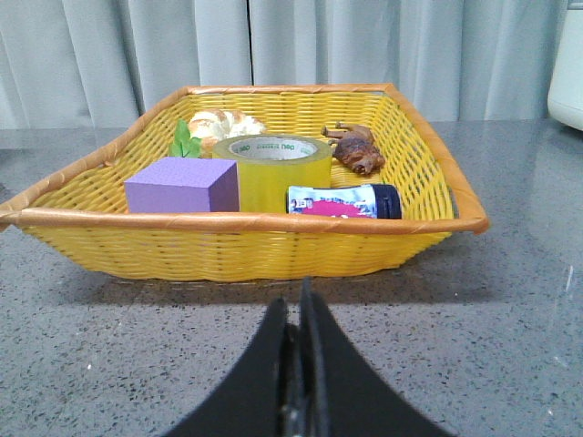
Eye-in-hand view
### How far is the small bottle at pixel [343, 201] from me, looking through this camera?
The camera is 30.7 centimetres from the small bottle at pixel [343, 201].

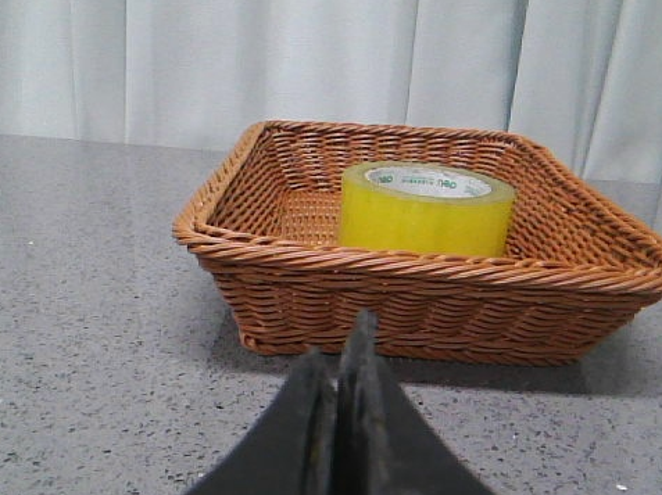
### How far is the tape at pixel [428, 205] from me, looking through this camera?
The camera is 38.9 centimetres from the tape at pixel [428, 205].

